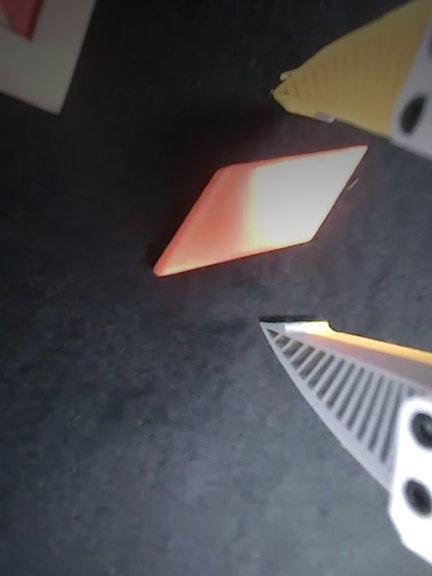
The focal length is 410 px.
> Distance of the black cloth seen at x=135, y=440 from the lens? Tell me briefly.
The camera is 0.13 meters from the black cloth seen at x=135, y=440.
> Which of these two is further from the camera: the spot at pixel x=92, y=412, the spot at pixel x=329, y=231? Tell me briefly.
My answer is the spot at pixel x=329, y=231.
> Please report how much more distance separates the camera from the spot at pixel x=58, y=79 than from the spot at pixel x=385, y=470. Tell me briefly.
Roughly 0.02 meters.
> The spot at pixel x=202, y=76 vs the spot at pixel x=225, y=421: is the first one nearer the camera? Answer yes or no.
Yes.
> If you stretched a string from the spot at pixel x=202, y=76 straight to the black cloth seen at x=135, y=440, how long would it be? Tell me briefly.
Around 0.11 meters, point to point.
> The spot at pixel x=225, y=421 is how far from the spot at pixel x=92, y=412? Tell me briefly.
I'd say 0.04 meters.
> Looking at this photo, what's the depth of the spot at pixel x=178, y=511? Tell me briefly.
Depth: 0.13 meters.
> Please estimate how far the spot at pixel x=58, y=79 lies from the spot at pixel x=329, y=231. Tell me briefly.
The distance is about 0.09 meters.
